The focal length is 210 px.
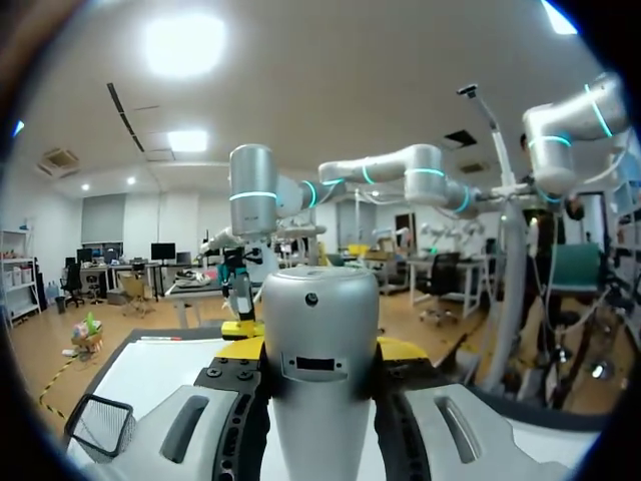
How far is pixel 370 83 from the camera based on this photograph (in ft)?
5.39

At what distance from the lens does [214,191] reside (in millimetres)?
4301

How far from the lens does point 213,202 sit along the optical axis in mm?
4292

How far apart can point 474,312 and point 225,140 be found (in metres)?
4.47

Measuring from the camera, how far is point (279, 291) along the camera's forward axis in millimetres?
74

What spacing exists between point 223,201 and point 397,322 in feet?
14.02

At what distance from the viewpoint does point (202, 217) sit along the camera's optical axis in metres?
4.16

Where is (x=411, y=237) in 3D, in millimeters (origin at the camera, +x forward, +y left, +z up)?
(4770, -2034, 235)

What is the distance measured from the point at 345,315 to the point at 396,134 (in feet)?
10.69

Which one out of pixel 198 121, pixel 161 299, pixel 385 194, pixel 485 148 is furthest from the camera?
pixel 385 194

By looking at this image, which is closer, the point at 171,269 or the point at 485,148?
the point at 485,148

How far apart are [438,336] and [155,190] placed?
5883 millimetres

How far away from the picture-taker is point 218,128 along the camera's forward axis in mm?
2308

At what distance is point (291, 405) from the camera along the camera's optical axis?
71 mm

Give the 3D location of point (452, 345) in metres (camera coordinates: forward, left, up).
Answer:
(1.664, -1.248, -0.960)

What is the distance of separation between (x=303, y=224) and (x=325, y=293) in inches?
79.01

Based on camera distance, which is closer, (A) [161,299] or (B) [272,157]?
(B) [272,157]

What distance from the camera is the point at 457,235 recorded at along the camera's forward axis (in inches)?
113.76

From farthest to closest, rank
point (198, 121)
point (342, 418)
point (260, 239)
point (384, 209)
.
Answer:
1. point (384, 209)
2. point (198, 121)
3. point (260, 239)
4. point (342, 418)

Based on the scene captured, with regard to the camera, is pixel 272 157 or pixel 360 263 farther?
pixel 360 263

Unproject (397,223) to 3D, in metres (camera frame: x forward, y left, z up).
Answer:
(5.173, -1.819, 0.609)

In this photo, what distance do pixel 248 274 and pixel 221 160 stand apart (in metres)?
3.83

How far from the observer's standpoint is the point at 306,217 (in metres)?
2.16
